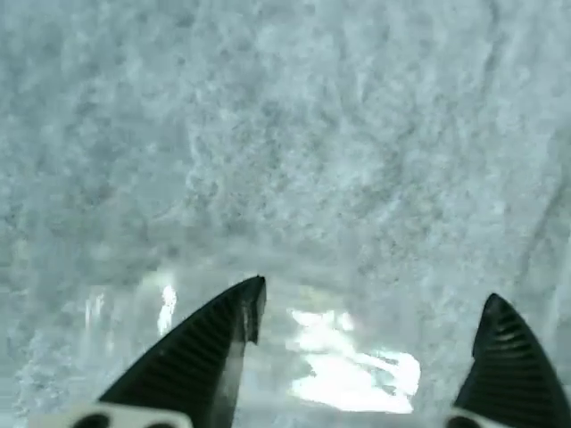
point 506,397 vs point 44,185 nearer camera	point 506,397
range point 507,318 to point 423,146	6.6 cm
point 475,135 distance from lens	14.9 cm
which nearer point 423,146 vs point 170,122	point 170,122
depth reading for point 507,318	10.1 cm
